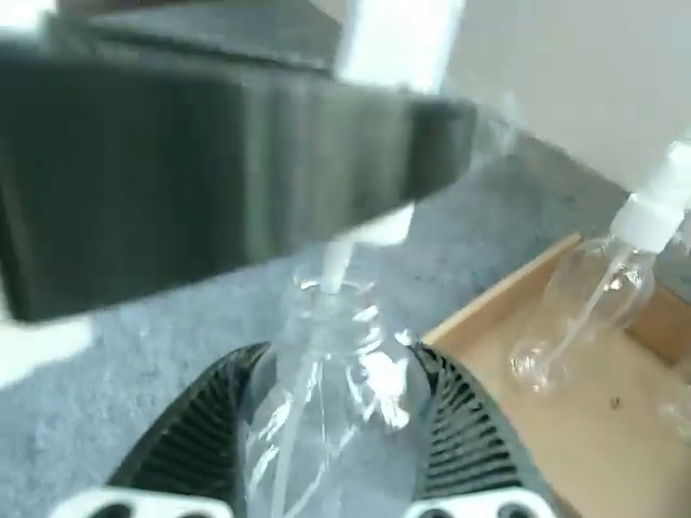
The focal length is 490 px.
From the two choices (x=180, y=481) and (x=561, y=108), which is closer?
(x=180, y=481)

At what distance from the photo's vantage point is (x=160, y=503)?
0.071m

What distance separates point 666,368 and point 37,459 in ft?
1.134

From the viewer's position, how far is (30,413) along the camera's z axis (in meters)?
0.237

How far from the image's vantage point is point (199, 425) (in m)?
0.088

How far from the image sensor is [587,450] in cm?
25.7

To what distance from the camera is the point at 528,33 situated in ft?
1.420

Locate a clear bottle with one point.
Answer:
(325, 422)

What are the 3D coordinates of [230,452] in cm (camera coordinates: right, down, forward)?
(-2.3, 3.4, 8.7)

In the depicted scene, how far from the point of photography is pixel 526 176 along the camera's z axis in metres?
0.425

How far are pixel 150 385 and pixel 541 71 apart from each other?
40.4 centimetres

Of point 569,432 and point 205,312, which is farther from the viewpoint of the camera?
point 205,312

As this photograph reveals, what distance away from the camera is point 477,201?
1.289ft

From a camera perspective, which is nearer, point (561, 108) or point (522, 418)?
point (522, 418)

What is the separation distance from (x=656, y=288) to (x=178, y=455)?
0.299 meters

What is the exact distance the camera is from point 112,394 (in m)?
0.249

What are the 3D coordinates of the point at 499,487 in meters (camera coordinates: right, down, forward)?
(0.022, 0.036, 0.077)

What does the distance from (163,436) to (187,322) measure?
212mm
